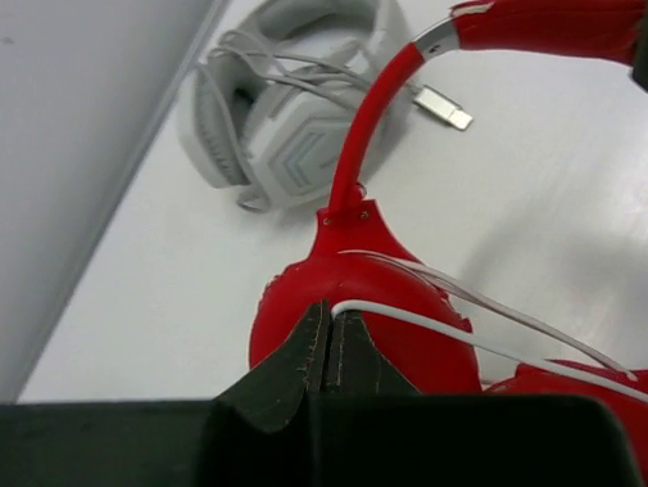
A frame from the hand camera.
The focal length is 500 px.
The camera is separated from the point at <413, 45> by 16cm.
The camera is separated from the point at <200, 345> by 47cm.
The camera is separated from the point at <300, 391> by 8cm.
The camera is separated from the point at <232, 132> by 38cm.
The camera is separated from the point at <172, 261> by 51cm.
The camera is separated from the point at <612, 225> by 32cm.
